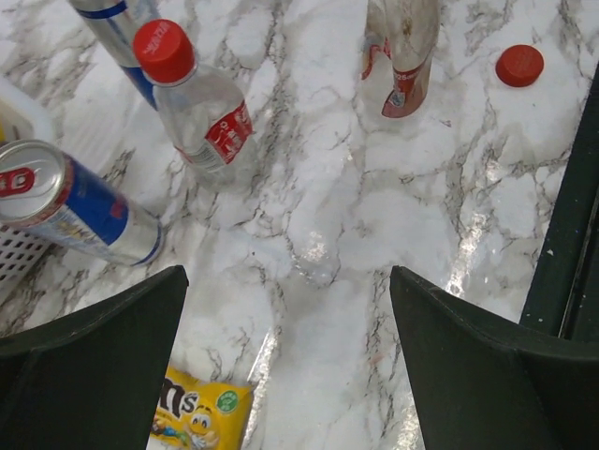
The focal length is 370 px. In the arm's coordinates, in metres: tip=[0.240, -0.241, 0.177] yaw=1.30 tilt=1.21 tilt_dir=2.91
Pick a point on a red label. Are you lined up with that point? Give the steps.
Red label: at (227, 135)
Spot straight below the gripper: (314, 316)
Error right in the picture ≈ -0.052 m
Error up in the picture ≈ 0.114 m
Picture right, in the arm's axes = (cos(yaw), sin(yaw)) = (cos(1.30), sin(1.30)) = (0.267, 0.964)
Picture up, in the arm's axes = (-sin(yaw), cos(yaw)) = (-0.964, 0.267)
Move = error right × picture right + error up × picture up = -0.052 × (0.267, 0.964) + 0.114 × (-0.964, 0.267) = (-0.124, -0.020) m
Goal = tip + move = (0.240, -0.241) + (-0.124, -0.020) = (0.116, -0.261) m
Length of the move = √((-0.124)² + (-0.020)²) = 0.126 m
Lined up (within 0.02 m)? 0.126 ≥ 0.02, so no
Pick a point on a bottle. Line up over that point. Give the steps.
Bottle: at (202, 110)
Spot straight below the gripper: (314, 316)
Error right in the picture ≈ -0.061 m
Error up in the picture ≈ 0.116 m
Picture right, in the arm's axes = (cos(yaw), sin(yaw)) = (cos(1.30), sin(1.30)) = (0.267, 0.964)
Picture up, in the arm's axes = (-sin(yaw), cos(yaw)) = (-0.964, 0.267)
Move = error right × picture right + error up × picture up = -0.061 × (0.267, 0.964) + 0.116 × (-0.964, 0.267) = (-0.128, -0.028) m
Goal = tip + move = (0.240, -0.241) + (-0.128, -0.028) = (0.112, -0.269) m
Length of the move = √((-0.128)² + (-0.028)²) = 0.131 m
Lined up already (within 0.02 m)? 0.131 ≥ 0.02, so no
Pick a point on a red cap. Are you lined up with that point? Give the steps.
Red cap: at (163, 49)
Spot straight below the gripper: (314, 316)
Error right in the picture ≈ -0.065 m
Error up in the picture ≈ 0.120 m
Picture right, in the arm's axes = (cos(yaw), sin(yaw)) = (cos(1.30), sin(1.30)) = (0.267, 0.964)
Picture up, in the arm's axes = (-sin(yaw), cos(yaw)) = (-0.964, 0.267)
Move = error right × picture right + error up × picture up = -0.065 × (0.267, 0.964) + 0.120 × (-0.964, 0.267) = (-0.133, -0.031) m
Goal = tip + move = (0.240, -0.241) + (-0.133, -0.031) = (0.107, -0.272) m
Length of the move = √((-0.133)² + (-0.031)²) = 0.137 m
Lined up (within 0.02 m)? 0.137 ≥ 0.02, so no
